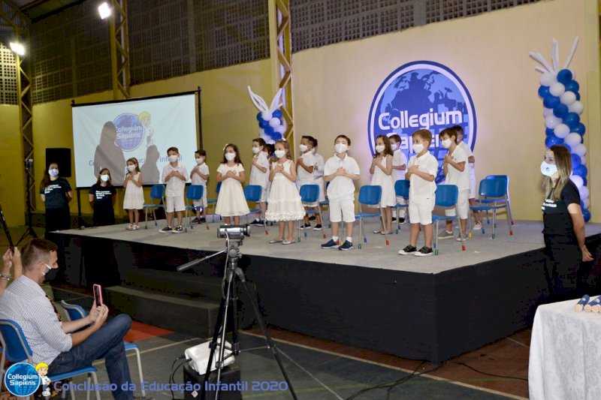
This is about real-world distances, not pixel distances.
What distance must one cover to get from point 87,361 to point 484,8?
7907 mm

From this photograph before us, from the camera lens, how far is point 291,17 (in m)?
11.9

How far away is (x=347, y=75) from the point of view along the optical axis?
1091 centimetres

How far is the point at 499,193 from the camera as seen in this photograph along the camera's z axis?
25.3ft

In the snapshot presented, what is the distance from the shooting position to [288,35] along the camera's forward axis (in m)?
11.9

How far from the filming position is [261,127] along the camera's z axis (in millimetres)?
11312

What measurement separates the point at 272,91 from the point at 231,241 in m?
8.94

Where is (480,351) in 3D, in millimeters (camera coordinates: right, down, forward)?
(1506, 1270, 4891)

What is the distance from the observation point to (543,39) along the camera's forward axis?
27.4 feet

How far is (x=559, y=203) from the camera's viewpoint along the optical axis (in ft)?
13.7

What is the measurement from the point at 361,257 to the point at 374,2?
630 cm

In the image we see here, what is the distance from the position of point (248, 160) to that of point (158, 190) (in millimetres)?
2748

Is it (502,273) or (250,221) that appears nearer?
(502,273)

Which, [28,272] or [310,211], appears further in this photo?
[310,211]

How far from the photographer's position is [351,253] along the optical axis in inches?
239

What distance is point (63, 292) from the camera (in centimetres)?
845

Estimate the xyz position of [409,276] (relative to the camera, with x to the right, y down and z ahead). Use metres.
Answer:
(0.86, 0.61, 4.61)

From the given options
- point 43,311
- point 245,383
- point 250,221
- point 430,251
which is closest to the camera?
point 43,311

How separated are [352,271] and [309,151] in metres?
4.51

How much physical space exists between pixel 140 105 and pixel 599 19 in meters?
8.97

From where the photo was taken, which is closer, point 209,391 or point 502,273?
point 209,391

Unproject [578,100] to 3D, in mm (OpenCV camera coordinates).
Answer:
(3640, -1307, 7641)

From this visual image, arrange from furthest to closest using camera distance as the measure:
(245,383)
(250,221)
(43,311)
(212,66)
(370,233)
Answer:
(212,66) > (250,221) > (370,233) > (245,383) > (43,311)
